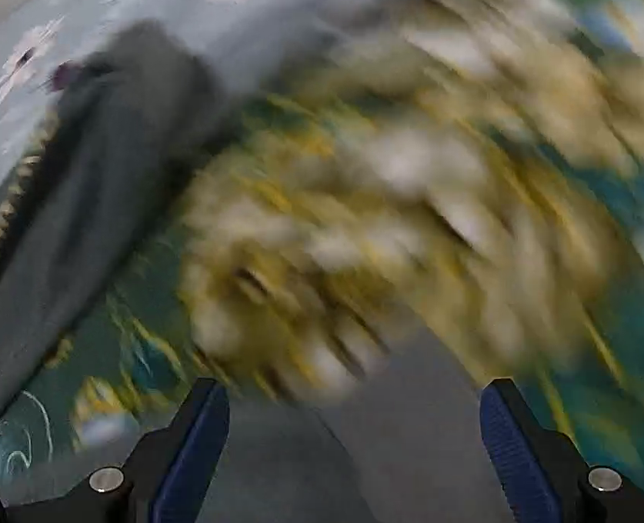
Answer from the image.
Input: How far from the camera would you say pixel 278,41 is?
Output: around 29.1 cm
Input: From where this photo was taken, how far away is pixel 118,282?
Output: around 29.9 cm
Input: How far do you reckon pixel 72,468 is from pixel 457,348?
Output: around 23.7 cm
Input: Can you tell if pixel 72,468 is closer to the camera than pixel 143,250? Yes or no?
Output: yes
